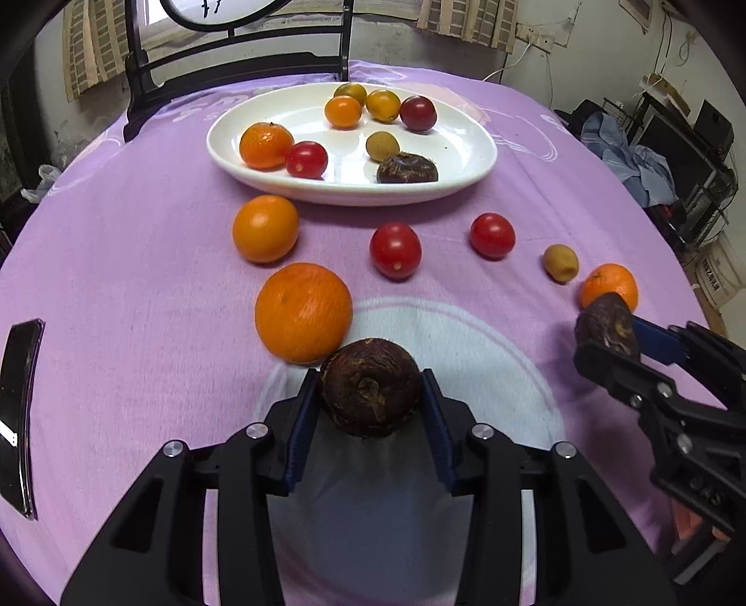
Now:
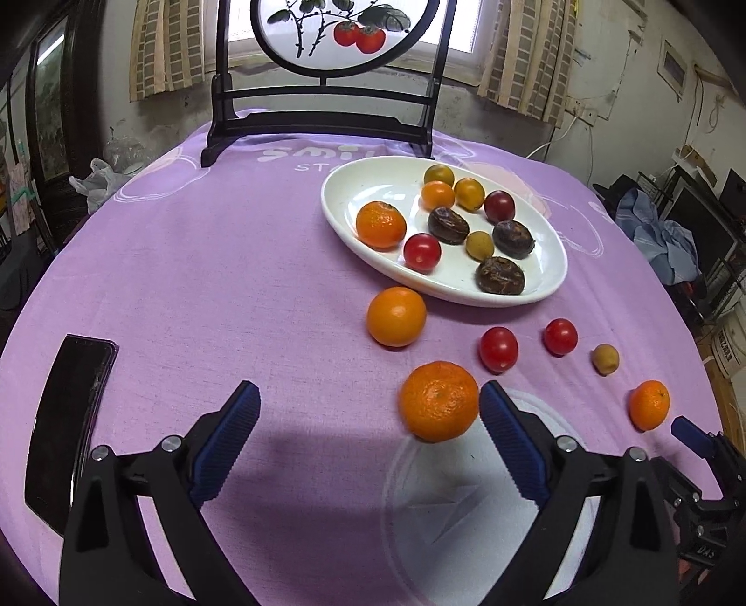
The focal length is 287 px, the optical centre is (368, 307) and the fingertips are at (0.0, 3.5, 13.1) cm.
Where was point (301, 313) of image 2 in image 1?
[181, 248]
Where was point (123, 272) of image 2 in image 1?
[49, 257]
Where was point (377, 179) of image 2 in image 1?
[280, 109]
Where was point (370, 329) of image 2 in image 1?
[238, 247]
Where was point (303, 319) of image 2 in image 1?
[181, 253]
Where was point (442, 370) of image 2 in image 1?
[290, 270]
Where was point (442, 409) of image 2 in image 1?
[290, 316]
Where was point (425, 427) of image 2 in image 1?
[276, 340]
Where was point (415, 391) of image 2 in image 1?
[264, 300]
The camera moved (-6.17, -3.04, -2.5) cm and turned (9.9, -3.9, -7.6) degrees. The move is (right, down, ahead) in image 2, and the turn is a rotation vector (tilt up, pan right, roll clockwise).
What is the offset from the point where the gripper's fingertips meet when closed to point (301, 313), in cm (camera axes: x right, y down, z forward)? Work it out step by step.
In image 1: (181, 248)
Lens distortion: too large to triangulate
Estimated depth ≈ 19.7 cm
Right of the camera = (x − centre x) × depth ÷ focal length = (301 − 368) × 19.7 ÷ 287 = -4.6 cm
Down from the camera = (y − centre y) × depth ÷ focal length = (313 − 307) × 19.7 ÷ 287 = 0.4 cm
From the fingertips = (right, down, depth) − fingertips = (-4.6, 0.4, 19.7) − (0.0, 3.5, 13.1) = (-4.6, -3.1, 6.6) cm
Between the fingers? no
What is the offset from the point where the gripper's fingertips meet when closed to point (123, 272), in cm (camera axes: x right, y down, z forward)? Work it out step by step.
In image 1: (49, 257)
Lens distortion: too large to triangulate
Estimated depth ≈ 19.5 cm
Right of the camera ≈ -23.1 cm
Down from the camera ≈ -3.3 cm
From the fingertips = (right, down, depth) − fingertips = (-23.1, -3.3, 19.5) − (0.0, 3.5, 13.1) = (-23.1, -6.8, 6.4) cm
Between the fingers? no
